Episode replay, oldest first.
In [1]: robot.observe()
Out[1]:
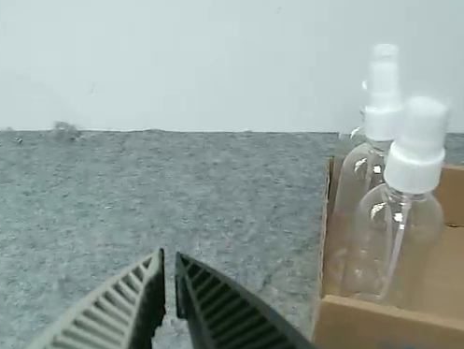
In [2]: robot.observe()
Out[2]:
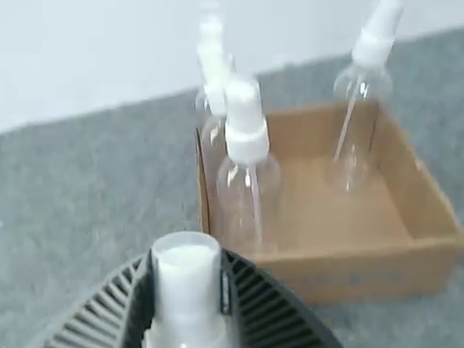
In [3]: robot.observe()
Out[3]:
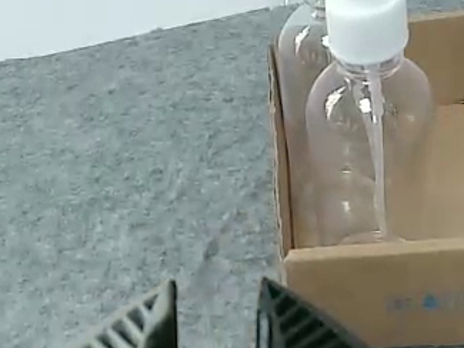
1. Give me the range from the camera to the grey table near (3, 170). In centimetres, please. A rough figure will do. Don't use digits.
thirty-eight centimetres
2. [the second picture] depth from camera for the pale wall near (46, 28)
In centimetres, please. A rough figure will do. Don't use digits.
forty-seven centimetres
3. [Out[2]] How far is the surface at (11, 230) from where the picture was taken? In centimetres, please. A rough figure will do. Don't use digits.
thirty-nine centimetres
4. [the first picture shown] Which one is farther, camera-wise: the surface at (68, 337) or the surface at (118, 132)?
the surface at (118, 132)
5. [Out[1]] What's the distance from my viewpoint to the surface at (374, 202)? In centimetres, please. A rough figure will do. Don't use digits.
twenty-three centimetres
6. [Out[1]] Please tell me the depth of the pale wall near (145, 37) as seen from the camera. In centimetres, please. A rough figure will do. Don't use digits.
forty centimetres
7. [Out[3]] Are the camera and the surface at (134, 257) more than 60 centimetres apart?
no
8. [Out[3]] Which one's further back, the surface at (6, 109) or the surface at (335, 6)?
the surface at (6, 109)
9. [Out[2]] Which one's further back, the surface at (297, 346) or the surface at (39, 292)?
the surface at (39, 292)
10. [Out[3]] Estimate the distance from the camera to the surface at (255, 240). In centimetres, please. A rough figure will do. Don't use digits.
thirty-two centimetres
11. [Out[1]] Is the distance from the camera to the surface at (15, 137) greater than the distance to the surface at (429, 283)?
yes
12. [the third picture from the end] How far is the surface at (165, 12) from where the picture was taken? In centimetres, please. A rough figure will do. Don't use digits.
thirty-nine centimetres
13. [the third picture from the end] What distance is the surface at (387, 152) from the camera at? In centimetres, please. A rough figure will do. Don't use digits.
twenty-two centimetres
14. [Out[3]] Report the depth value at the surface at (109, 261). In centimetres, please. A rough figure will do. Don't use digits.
thirty-two centimetres
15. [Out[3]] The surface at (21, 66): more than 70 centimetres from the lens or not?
no
